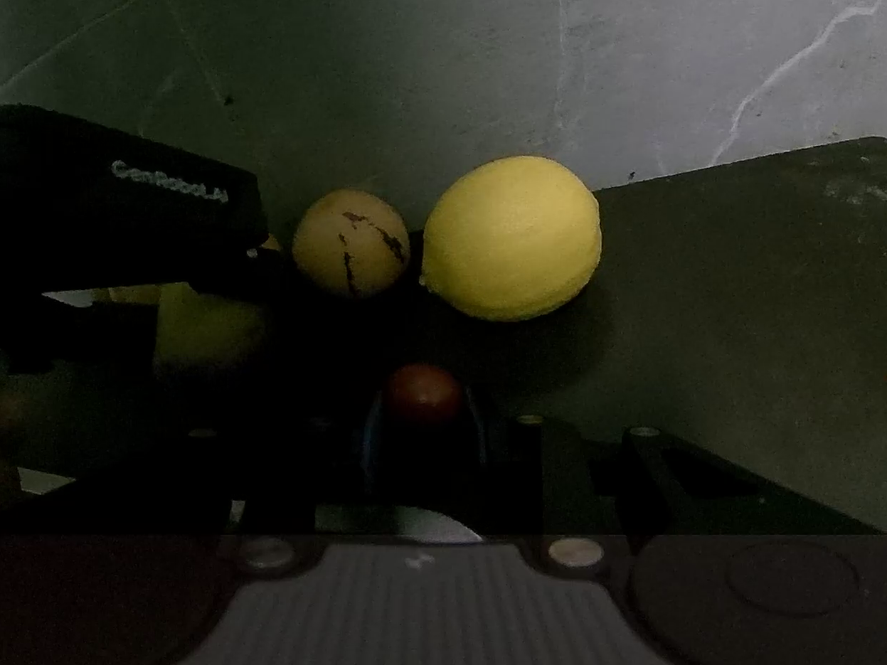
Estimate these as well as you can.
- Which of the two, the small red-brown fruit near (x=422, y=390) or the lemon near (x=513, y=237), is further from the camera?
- the lemon
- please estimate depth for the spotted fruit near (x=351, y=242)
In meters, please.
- around 0.197 m
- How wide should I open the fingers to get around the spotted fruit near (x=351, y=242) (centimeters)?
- around 4.6 cm
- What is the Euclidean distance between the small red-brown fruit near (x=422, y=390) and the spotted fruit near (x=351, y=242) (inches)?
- around 3.2 in
